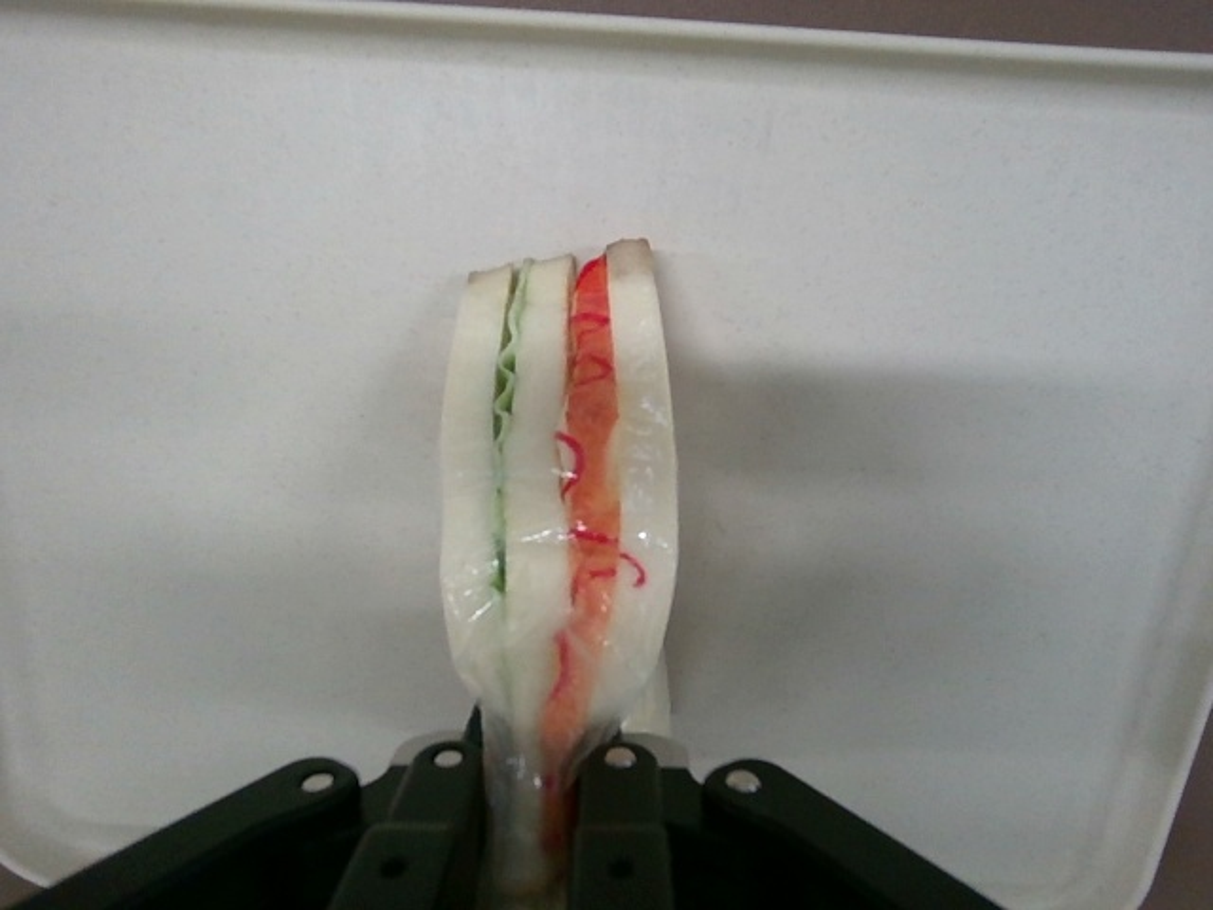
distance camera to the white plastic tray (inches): 8
